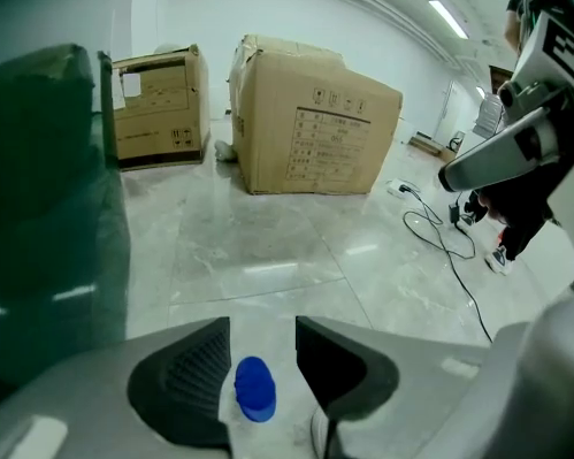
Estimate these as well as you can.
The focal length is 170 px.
Operator: Give the depth of the spot at pixel (159, 242) relative to the camera.
A. 25.9 inches B. 14.6 inches
Robot: B
Operator: Which has the lower depth value, the spot at pixel (200, 114) or the spot at pixel (221, 116)?
A. the spot at pixel (200, 114) B. the spot at pixel (221, 116)
Robot: A
Operator: Which is the far one, the spot at pixel (275, 346) or the spot at pixel (349, 216)?
A. the spot at pixel (275, 346) B. the spot at pixel (349, 216)
Robot: B
Operator: What's the camera depth reading for the spot at pixel (105, 268)?
A. 7.2 inches B. 15.2 inches
Robot: A
